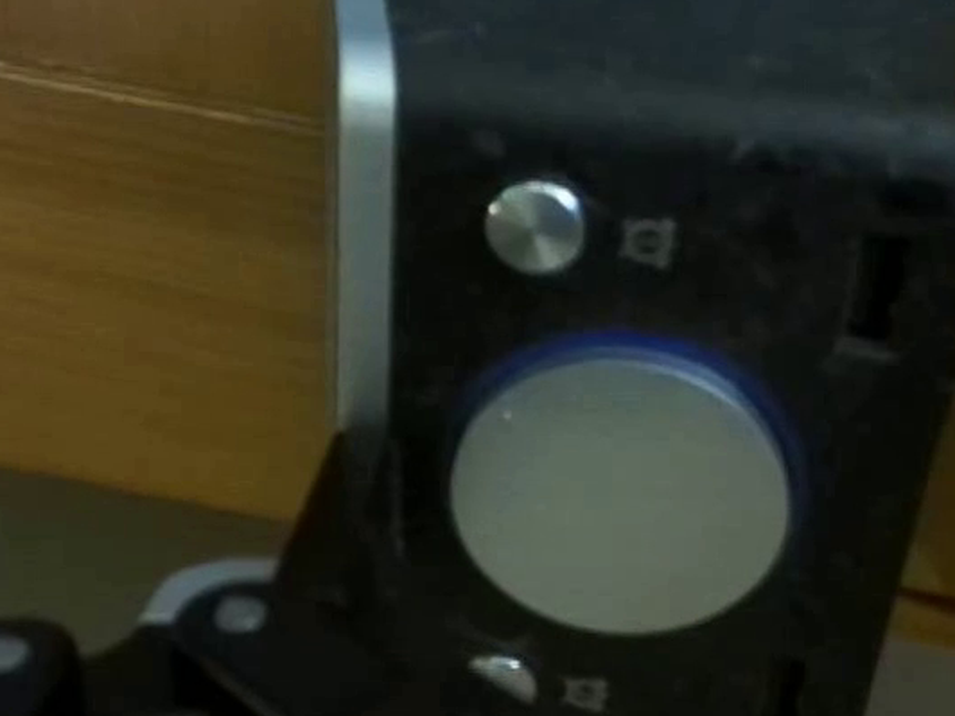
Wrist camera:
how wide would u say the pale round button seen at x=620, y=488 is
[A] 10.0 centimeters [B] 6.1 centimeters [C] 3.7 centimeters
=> C
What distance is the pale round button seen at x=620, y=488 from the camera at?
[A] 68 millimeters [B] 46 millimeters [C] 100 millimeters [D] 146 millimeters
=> D
